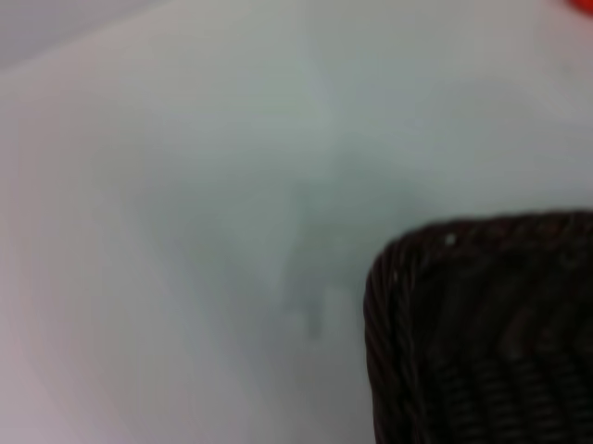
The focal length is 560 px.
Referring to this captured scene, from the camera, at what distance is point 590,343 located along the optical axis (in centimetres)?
29.7

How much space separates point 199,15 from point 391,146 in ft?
0.589

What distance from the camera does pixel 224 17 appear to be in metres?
0.436

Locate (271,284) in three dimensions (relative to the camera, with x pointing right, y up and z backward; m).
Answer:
(-0.012, -0.037, -0.343)

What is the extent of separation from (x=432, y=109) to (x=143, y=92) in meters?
0.208

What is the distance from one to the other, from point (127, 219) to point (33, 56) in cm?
14.5

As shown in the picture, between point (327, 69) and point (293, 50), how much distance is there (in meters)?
0.031

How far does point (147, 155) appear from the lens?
38.2 cm

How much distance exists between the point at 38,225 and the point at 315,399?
202 mm

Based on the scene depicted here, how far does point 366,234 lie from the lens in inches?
14.17

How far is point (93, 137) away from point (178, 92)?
6.7cm

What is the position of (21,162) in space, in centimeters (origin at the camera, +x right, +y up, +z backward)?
(-17.8, 4.1, -37.7)

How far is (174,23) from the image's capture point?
1.403ft

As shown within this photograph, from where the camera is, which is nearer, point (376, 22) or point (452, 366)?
point (452, 366)

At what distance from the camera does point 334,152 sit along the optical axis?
15.34 inches

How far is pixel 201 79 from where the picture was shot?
1.356ft

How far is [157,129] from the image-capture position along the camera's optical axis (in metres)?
0.392

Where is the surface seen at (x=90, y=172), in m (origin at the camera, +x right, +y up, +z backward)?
(-0.132, 0.034, -0.375)

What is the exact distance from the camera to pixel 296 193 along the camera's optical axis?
0.373m
